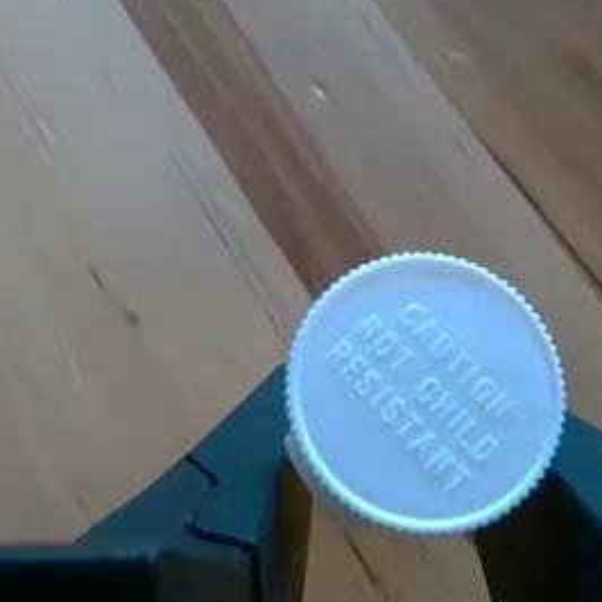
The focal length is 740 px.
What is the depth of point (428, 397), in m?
0.068
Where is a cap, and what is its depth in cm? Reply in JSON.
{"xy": [426, 376], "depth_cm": 6.8}
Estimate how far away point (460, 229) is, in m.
0.139
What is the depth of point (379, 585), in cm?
12.4
